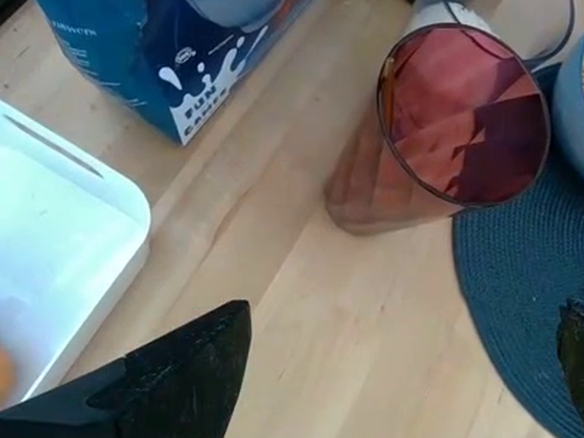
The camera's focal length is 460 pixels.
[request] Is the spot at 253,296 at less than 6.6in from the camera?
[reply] no
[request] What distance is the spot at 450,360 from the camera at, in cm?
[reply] 34.1cm
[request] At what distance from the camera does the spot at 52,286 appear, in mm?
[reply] 303mm
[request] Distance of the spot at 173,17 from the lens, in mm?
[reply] 247mm
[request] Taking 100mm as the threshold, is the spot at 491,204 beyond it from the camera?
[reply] yes
